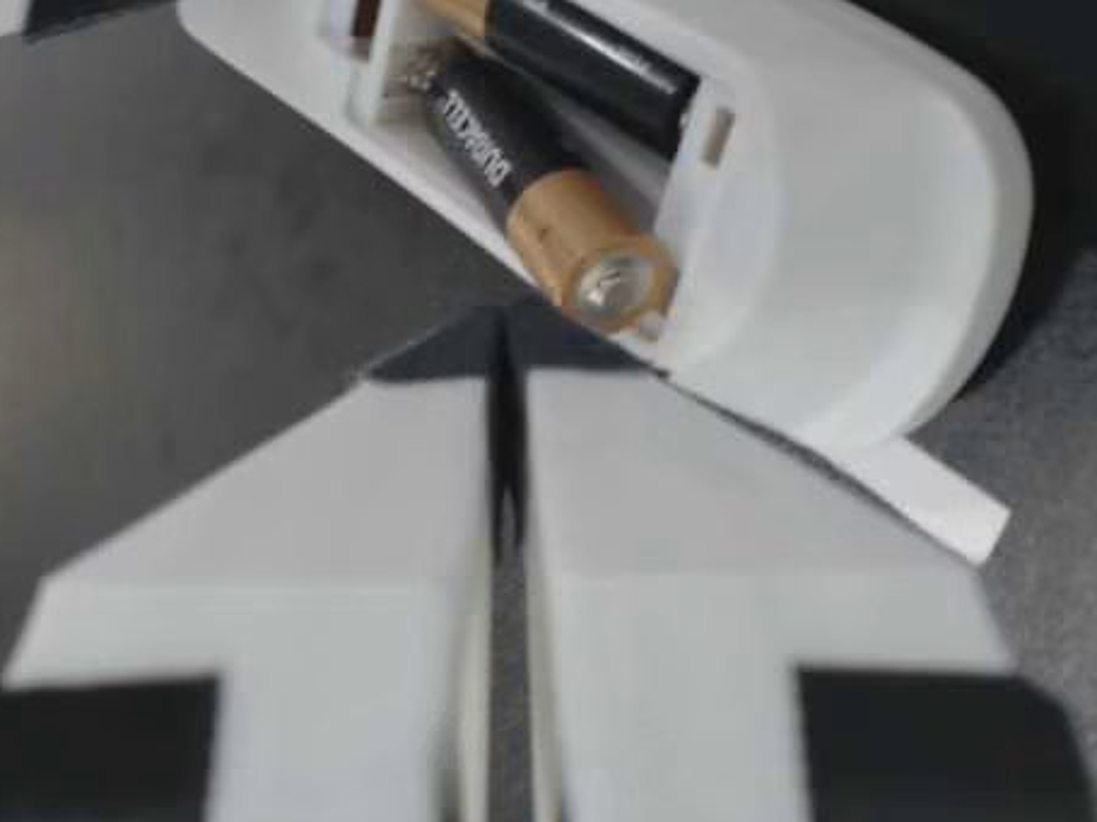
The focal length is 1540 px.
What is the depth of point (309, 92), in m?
0.216
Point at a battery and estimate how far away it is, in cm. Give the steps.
Pixel: (606, 271)
Endpoints: (496, 223), (578, 155)
Apparent size = √((578 - 496)² + (223 - 155)²) = 107 px
Actual size ≈ 1.3 cm
Depth = focal length · actual size / apparent size = 1540 · 1.3 / 107 = 18.7 cm
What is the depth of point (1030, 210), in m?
0.160
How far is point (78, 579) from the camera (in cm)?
6.9
